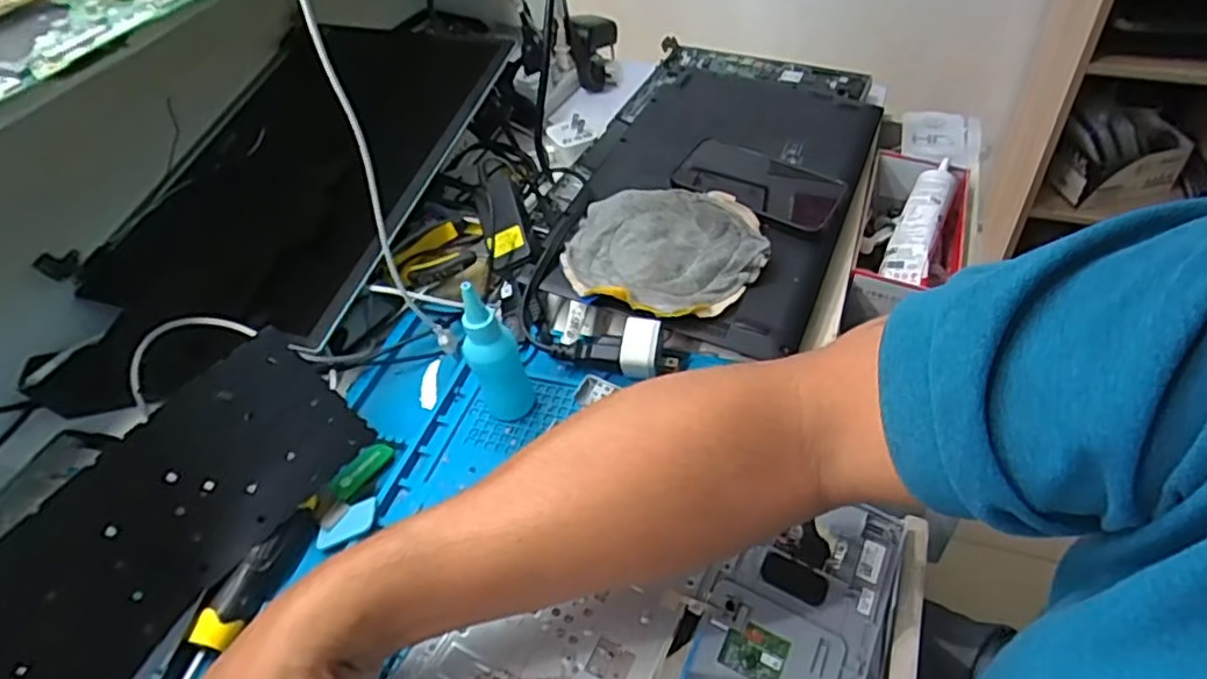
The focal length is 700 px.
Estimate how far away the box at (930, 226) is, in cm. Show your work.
Endpoints: (928, 162), (905, 286)
Real size ≈ 12.2 cm
Size in the image = sqrt((928 - 905)^2 + (286 - 162)^2) = 126 px
Depth = focal length * real size / size in the image = 700 * 12.2 / 126 = 67.8 cm
